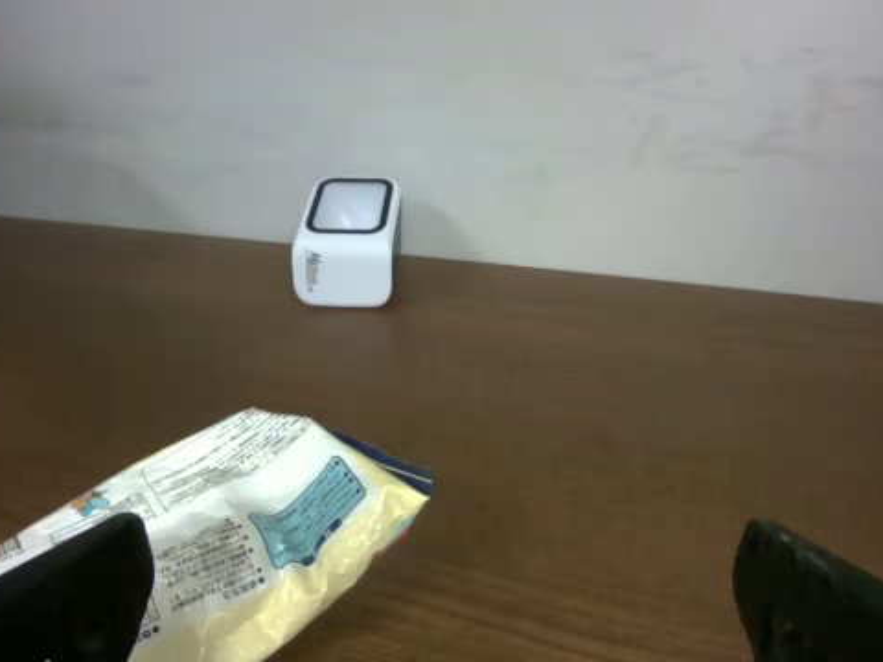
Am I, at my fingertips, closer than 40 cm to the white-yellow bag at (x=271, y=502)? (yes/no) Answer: Yes
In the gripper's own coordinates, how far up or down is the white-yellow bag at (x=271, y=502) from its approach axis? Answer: Down by 13.0 cm
